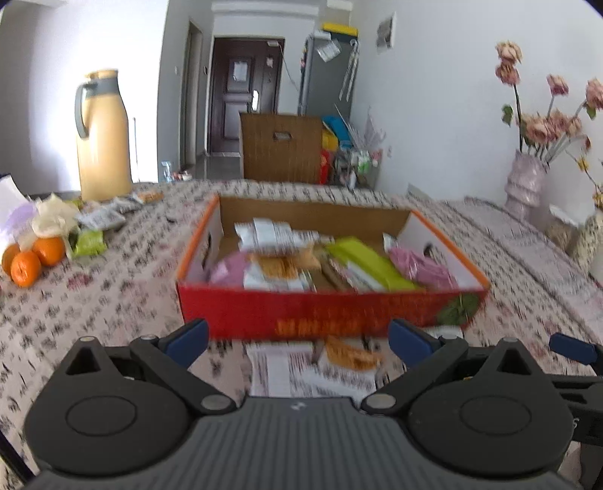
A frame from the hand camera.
The camera's distance to the orange-fronted packet at (x=351, y=356) comes out to 25.4 centimetres.
The 3D distance between the yellow jug at (x=102, y=140) and the white printed wrapper at (x=286, y=369) comes to 59.6 centimetres.
From the camera's viewpoint, the closer of the yellow jug at (x=102, y=140) and the white printed wrapper at (x=286, y=369) is the white printed wrapper.
Measured from the camera, the spot at pixel (x=229, y=131) sits behind the spot at pixel (x=340, y=194) by 363.2 centimetres.
Straight-line distance, the spot at pixel (x=458, y=357) to the orange-fronted packet at (x=351, y=356): 19.0 centimetres.
Depth-wise, of the spot at pixel (x=458, y=357) and the spot at pixel (x=397, y=57), the nearer is the spot at pixel (x=458, y=357).
